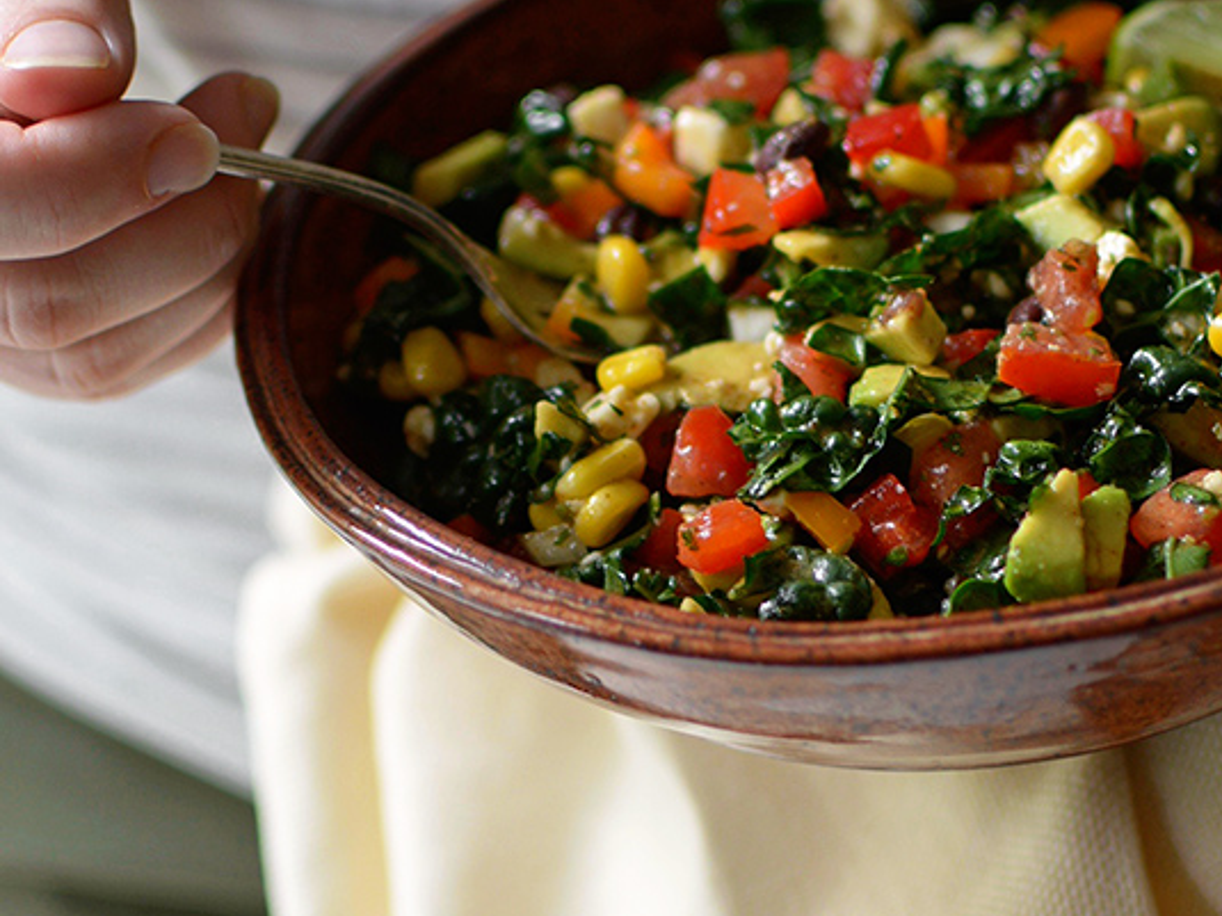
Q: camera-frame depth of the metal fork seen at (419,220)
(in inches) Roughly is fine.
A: 16 inches
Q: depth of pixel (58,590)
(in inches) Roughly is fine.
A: 22 inches
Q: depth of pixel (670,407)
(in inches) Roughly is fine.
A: 16 inches
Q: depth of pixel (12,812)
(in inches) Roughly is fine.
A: 21 inches
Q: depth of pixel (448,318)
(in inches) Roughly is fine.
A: 17 inches
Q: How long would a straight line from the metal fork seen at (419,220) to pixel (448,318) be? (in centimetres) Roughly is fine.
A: 2 centimetres
